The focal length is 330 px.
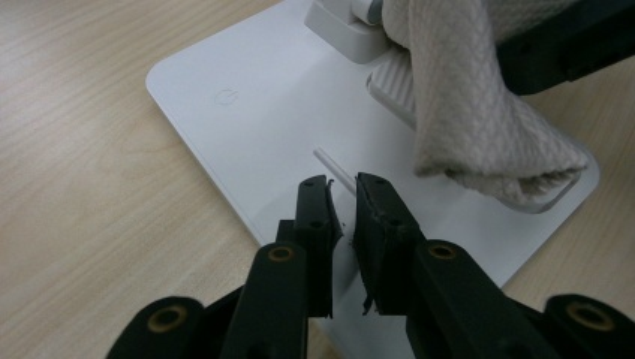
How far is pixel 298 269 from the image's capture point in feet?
0.206

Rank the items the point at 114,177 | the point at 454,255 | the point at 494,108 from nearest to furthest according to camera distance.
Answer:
the point at 454,255 < the point at 494,108 < the point at 114,177

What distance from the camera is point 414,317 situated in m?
0.068

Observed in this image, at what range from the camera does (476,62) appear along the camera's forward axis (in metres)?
0.086

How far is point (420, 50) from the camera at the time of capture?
0.316ft

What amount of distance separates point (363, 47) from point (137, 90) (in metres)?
0.119

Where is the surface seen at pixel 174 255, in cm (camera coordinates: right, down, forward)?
(-5.4, 2.9, 12.3)

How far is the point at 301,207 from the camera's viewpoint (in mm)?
83

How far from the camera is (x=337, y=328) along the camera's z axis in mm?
85

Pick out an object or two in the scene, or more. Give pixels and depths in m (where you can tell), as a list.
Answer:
- thin white strip (331, 163): 0.116 m
- power symbol (223, 96): 0.149 m
- cloth (472, 127)

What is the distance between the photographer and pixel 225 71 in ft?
0.514

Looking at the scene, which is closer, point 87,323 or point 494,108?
point 494,108

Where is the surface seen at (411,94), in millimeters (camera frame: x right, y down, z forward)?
(40, -37, 140)

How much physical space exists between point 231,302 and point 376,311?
4.0cm

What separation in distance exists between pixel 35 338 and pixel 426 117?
0.147 meters

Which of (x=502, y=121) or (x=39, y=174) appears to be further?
(x=39, y=174)

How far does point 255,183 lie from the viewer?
12.6cm

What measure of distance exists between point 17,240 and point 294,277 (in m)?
0.131
